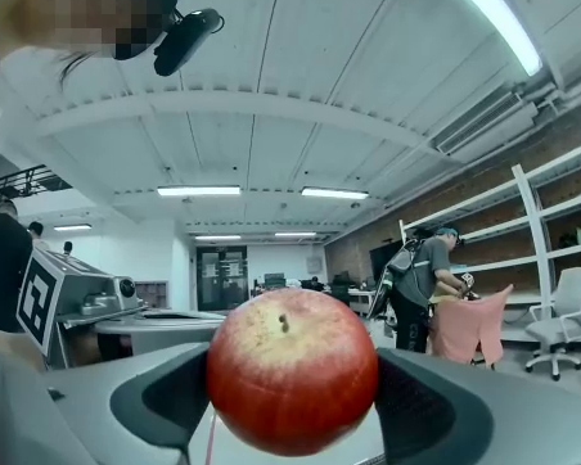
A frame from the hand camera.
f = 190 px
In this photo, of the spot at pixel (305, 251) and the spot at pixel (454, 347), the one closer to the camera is the spot at pixel (454, 347).
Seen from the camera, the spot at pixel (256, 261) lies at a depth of five hundred fifty-eight centimetres.
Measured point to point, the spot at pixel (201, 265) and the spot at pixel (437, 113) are six hundred five centimetres apart.
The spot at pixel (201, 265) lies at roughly five hundred twenty-four centimetres from the camera.
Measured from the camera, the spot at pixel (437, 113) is one hundred eighty-six centimetres away.
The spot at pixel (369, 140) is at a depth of two hundred forty-eight centimetres.
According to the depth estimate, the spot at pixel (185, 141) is two hundred nineteen centimetres from the camera.
